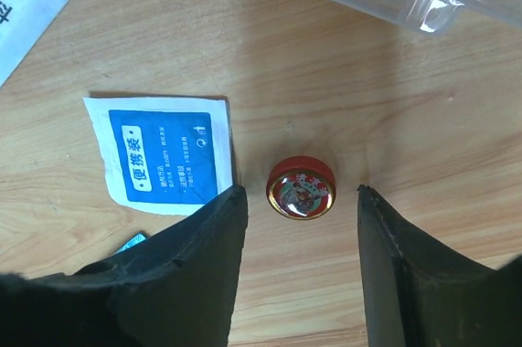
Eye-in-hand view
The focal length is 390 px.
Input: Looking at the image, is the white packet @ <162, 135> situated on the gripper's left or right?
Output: Hmm, left.
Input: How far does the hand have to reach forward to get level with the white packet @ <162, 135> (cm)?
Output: 1.1 cm or so.
